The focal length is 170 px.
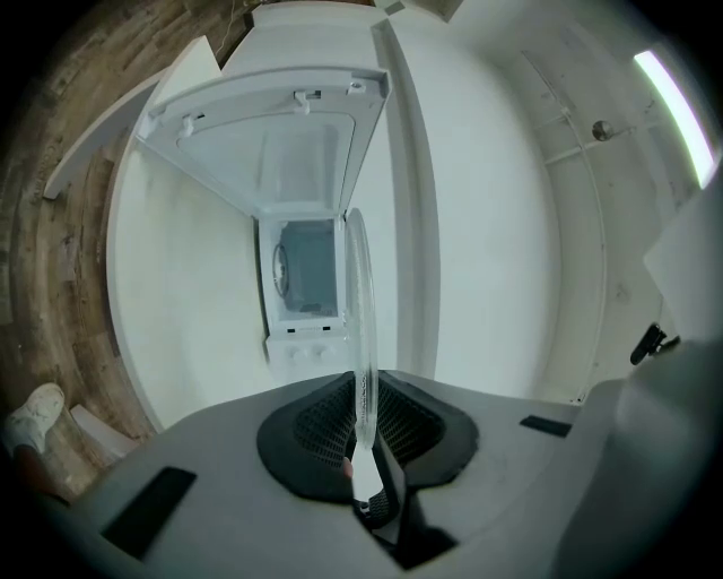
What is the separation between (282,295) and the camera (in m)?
0.470

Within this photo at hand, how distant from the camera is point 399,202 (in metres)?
0.850

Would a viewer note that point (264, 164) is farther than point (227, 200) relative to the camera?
No

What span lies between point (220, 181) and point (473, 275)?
1037 mm

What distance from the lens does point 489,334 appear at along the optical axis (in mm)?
890

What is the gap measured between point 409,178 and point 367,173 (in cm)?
24.4

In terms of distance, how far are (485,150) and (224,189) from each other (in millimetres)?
1383

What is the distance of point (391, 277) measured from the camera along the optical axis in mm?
872

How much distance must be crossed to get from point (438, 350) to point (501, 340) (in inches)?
21.51

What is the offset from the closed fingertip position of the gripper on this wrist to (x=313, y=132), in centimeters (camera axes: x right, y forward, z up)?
(-6.7, 4.8, 24.0)

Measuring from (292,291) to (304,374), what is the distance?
0.247 metres

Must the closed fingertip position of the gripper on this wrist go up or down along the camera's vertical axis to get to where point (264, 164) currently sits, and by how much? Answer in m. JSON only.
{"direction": "up", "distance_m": 0.249}

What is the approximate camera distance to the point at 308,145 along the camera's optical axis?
181 mm

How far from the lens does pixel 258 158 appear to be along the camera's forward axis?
0.194 meters

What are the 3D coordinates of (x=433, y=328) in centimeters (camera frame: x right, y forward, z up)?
(36.1, 82.9, -20.7)

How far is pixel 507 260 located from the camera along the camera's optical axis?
87.6 centimetres

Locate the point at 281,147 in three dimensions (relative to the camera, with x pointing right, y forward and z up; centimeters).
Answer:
(-11.0, 17.9, 19.2)

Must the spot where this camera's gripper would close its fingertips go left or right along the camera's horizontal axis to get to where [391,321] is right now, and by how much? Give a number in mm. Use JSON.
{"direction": "right", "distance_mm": 143}

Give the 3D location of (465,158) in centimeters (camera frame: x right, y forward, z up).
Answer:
(59.3, 75.4, 74.9)

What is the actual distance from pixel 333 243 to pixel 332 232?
0.032 metres

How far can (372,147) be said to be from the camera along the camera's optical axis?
79.4 cm

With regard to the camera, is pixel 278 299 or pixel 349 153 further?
pixel 278 299

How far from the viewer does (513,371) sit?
3.359 ft

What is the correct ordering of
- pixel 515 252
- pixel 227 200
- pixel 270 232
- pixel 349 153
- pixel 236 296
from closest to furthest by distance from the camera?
pixel 349 153
pixel 227 200
pixel 236 296
pixel 270 232
pixel 515 252

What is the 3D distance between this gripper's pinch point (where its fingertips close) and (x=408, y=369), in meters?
0.967

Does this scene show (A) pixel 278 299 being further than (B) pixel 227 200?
Yes

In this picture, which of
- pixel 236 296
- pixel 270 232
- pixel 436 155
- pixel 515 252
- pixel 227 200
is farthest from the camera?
pixel 515 252
